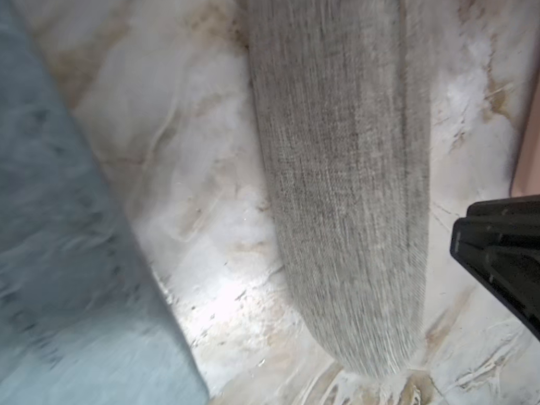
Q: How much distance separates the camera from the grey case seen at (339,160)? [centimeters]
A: 10.8 centimeters
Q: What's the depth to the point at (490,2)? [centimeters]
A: 18.7 centimeters
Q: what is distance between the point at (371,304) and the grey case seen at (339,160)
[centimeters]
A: 4.8 centimeters
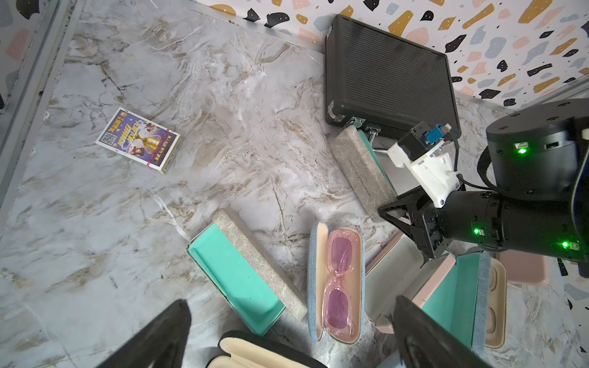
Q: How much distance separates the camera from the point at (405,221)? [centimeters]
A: 38.0 centimeters
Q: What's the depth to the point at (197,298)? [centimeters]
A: 29.0 centimeters
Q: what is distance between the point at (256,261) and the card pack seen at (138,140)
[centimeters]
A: 23.5 centimeters
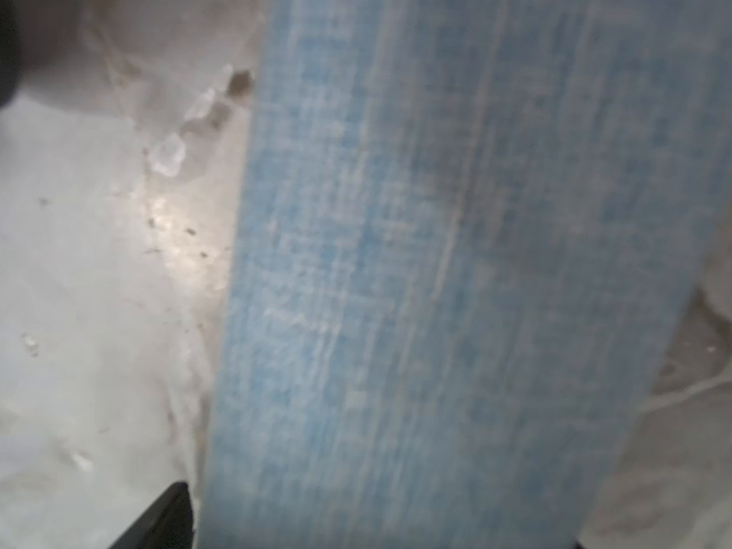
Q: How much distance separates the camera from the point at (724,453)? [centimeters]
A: 9.5 centimeters
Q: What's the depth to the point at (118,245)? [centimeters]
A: 8.2 centimeters
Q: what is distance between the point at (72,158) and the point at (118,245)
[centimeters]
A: 1.8 centimeters
